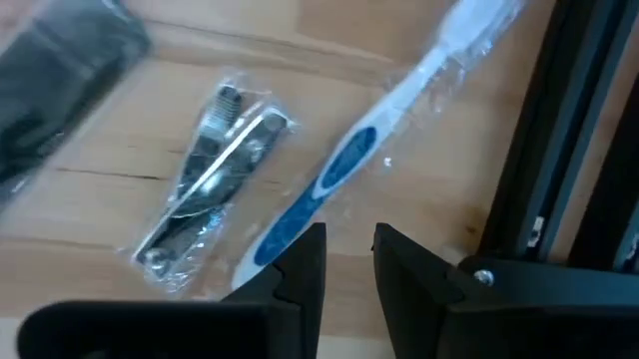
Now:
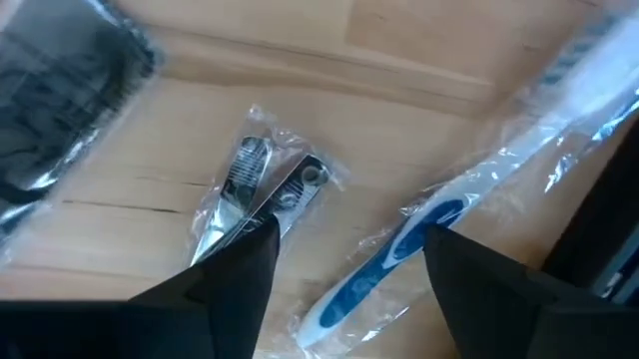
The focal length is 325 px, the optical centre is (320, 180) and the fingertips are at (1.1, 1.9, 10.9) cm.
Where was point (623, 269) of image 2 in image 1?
[542, 212]
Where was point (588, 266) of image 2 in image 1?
[517, 216]
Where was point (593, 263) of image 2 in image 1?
[519, 211]
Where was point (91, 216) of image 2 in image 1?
[83, 185]
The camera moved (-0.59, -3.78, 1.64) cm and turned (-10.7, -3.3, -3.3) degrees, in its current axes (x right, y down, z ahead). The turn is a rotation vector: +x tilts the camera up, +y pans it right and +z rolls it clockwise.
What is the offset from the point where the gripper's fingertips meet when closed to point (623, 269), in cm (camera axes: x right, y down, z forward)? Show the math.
Match in image 1: (542, 212)
Lens distortion: small
With the camera's turn undone = (542, 212) rotated by (10.7, 3.3, 3.3) degrees = (569, 165)
Parallax in y = 165 - 269 = -104 px
Pixels from centre = 165 - 180 = -15 px
Depth = (focal length * move down - pixels from centre * move ahead) / parallax = (325 * (-3.78) - (-15) * 1.64) / (-104) = (-1228.5 - (-24.6)) / (-104) = -1203.9 / (-104) = 11.6 cm
Right of the camera = (x - centre x) * depth / focal length = (623 - 320) * 11.6 / 325 = 10.8 cm
Down from the camera = (y - centre y) * depth / focal length = (269 - 180) * 11.6 / 325 = 3.2 cm
From the fingertips = (right, down, depth) - fingertips = (10.8, 3.2, 11.6) - (1.1, 1.9, 10.9) = (9.7, 1.3, 0.7) cm
Would the fingertips close on that exact spot? no
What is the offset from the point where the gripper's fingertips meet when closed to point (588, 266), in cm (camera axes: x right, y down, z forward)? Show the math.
Match in image 1: (517, 216)
Lens distortion: small
With the camera's turn undone = (517, 216) rotated by (10.7, 3.3, 3.3) degrees = (541, 168)
Parallax in y = 168 - 266 = -98 px
Pixels from centre = 168 - 180 = -12 px
Depth = (focal length * move down - pixels from centre * move ahead) / parallax = (325 * (-3.78) - (-12) * 1.64) / (-98) = (-1228.5 - (-19.68)) / (-98) = -1208.82 / (-98) = 12.3 cm
Right of the camera ~ 10.3 cm
Down from the camera ~ 3.3 cm
From the fingertips = (right, down, depth) - fingertips = (10.3, 3.3, 12.3) - (1.1, 1.9, 10.9) = (9.2, 1.4, 1.4) cm
Would the fingertips close on that exact spot? no
